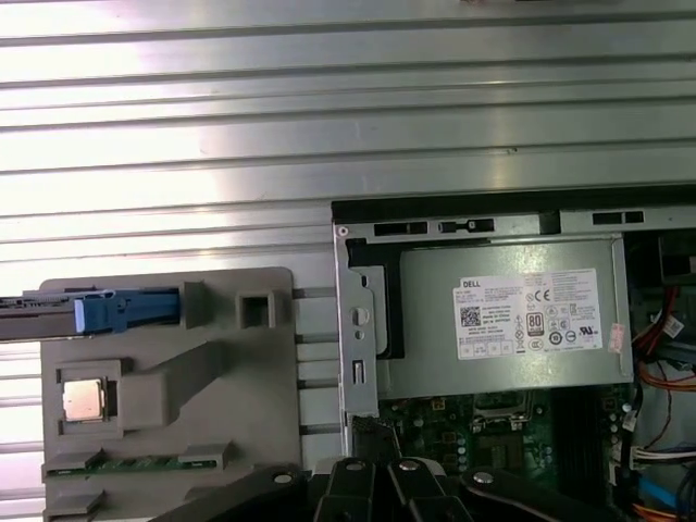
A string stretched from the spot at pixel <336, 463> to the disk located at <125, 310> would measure 19 centimetres.
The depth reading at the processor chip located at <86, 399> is 35 centimetres.
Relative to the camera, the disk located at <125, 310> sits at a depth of 25 centimetres.
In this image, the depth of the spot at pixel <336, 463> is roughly 11 centimetres.
